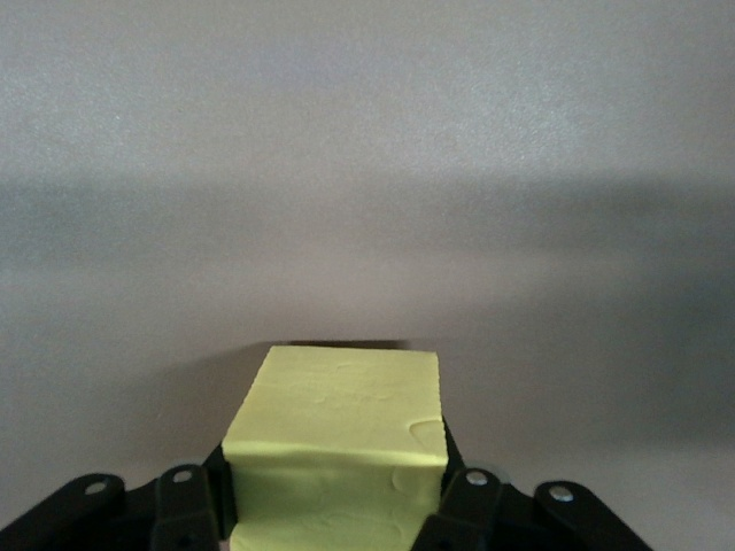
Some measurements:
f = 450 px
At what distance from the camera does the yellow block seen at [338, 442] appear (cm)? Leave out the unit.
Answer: 11.6
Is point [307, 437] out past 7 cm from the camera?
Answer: yep
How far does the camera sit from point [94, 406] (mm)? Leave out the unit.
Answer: 175
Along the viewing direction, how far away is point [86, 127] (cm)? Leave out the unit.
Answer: 15.1
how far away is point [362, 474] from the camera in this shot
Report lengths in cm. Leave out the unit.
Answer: 11.6
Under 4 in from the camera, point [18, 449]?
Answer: nope
